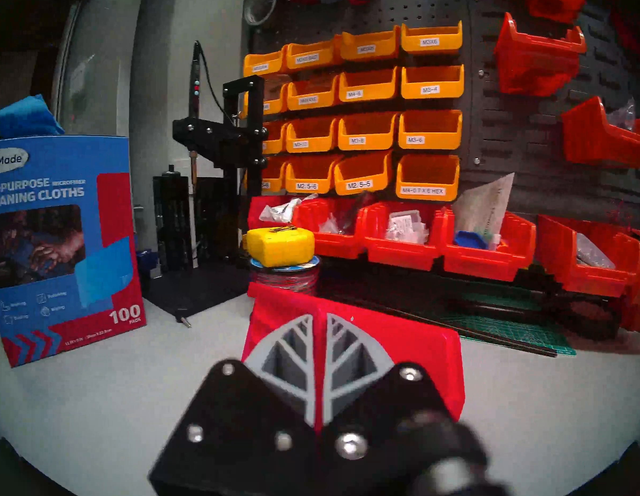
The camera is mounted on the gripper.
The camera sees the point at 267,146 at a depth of 488 millimetres.
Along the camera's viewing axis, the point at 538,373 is 241 millimetres out.
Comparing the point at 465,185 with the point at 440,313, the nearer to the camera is the point at 440,313.
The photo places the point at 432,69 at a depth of 397 millimetres.
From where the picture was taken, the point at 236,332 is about 320 millimetres away.
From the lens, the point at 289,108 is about 456 millimetres away.
